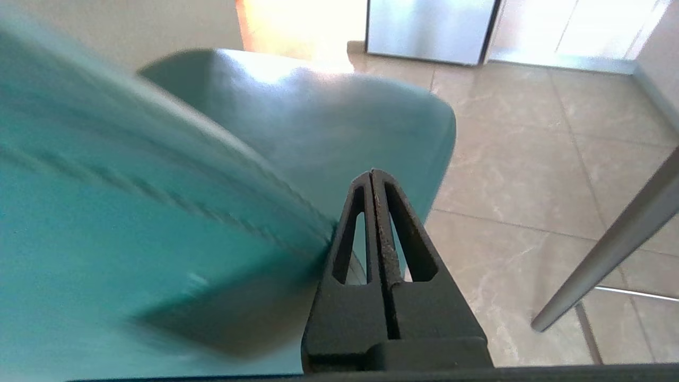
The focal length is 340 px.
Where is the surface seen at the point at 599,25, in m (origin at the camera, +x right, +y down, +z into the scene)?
(1.265, -0.838, 1.672)

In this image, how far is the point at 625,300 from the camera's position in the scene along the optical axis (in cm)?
91.4

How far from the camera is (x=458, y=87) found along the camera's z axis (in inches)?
68.60

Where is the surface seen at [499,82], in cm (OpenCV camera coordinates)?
(81.9, -58.9, 178.3)

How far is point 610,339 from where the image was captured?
838 mm

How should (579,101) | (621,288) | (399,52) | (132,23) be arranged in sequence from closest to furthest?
(132,23) < (621,288) < (579,101) < (399,52)

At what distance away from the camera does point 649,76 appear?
1633 millimetres

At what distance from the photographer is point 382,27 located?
1.89 metres

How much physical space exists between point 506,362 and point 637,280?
511mm

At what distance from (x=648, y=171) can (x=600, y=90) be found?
649mm

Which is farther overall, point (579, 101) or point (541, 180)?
point (579, 101)

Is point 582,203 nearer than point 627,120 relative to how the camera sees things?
Yes

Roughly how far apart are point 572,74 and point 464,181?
1.19 meters

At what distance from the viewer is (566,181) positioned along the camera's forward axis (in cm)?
125.0

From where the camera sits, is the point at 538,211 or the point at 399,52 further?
the point at 399,52

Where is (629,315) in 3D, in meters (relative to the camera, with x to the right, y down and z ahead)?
(0.743, 0.315, 0.882)

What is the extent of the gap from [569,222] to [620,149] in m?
0.56

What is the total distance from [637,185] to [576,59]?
2.979 ft

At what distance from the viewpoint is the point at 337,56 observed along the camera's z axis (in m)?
1.99

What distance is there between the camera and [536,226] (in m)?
1.09

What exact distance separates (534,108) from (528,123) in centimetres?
14.8

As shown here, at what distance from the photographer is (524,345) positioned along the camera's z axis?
2.700 ft

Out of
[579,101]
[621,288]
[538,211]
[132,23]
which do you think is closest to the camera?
[132,23]
